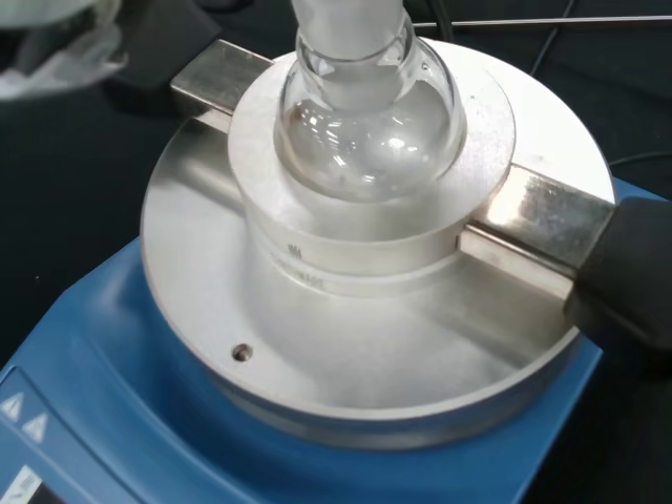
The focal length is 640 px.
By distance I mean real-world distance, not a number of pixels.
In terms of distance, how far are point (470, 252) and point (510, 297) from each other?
1.7cm

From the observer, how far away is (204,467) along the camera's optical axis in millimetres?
185

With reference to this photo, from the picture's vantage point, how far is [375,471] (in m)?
0.18

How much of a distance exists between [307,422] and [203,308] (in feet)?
0.14

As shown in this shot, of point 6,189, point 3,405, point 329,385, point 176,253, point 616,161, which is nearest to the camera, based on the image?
point 329,385

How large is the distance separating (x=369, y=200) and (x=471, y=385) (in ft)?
0.18

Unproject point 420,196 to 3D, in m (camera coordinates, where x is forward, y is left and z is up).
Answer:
(0.160, -0.020, 0.014)

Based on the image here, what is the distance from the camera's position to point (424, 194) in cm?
16.1

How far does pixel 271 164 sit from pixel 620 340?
0.10 m

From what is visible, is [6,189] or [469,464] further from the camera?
[6,189]

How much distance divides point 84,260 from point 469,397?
0.704ft

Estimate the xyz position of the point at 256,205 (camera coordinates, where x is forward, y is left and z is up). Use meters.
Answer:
(0.165, 0.021, 0.012)

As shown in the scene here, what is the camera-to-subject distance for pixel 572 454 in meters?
0.24

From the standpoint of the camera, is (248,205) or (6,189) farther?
(6,189)

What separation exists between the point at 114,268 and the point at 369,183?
113 millimetres

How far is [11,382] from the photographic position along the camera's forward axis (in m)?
0.21

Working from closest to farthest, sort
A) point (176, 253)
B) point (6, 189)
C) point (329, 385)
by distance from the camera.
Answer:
point (329, 385) → point (176, 253) → point (6, 189)

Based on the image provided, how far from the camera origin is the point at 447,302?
0.17 meters

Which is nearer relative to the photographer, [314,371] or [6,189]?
[314,371]

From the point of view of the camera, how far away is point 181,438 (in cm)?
19.0

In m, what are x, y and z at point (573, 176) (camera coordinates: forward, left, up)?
(0.189, -0.069, 0.022)

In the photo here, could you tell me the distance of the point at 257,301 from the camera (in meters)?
0.18

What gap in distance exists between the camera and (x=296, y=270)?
0.579ft
